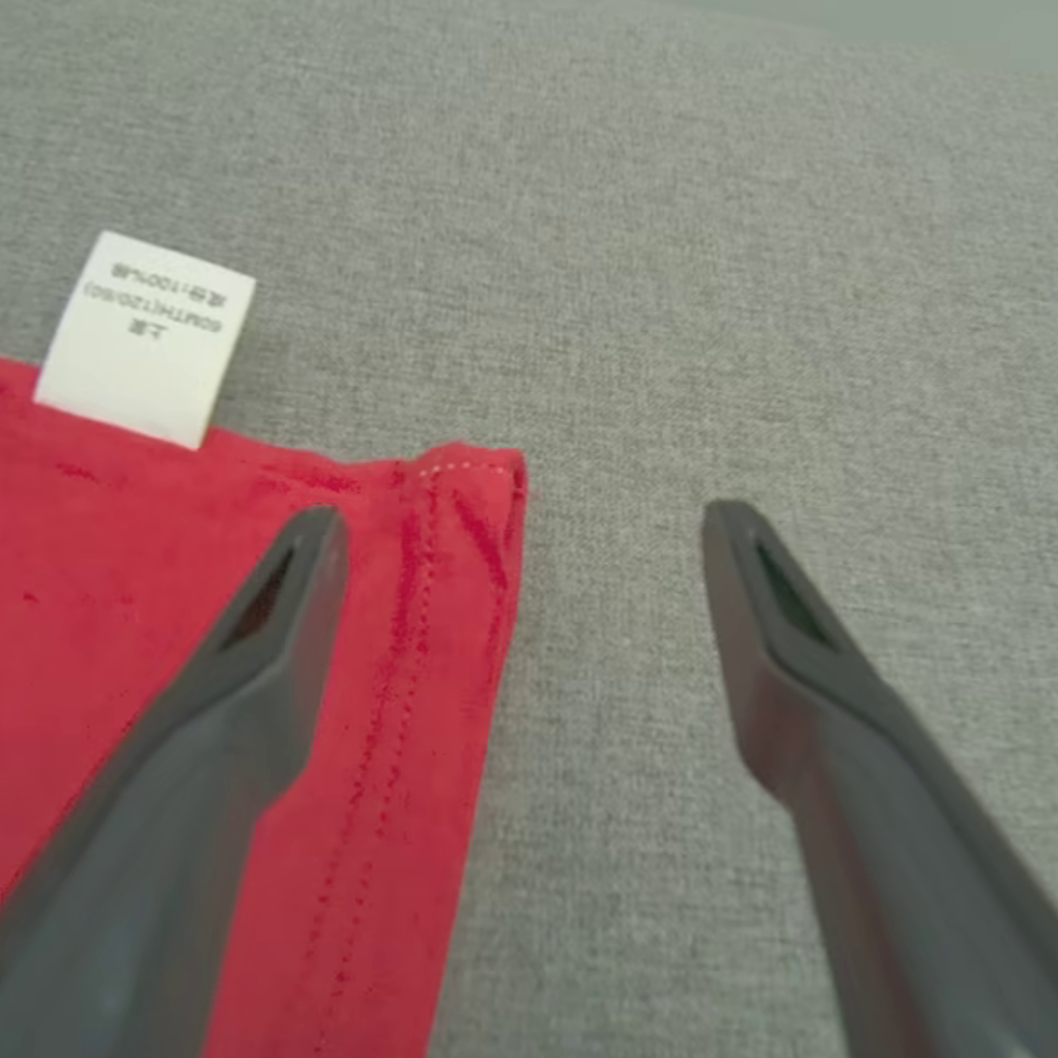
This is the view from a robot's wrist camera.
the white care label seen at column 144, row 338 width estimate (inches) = 1
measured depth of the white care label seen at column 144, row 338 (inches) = 6
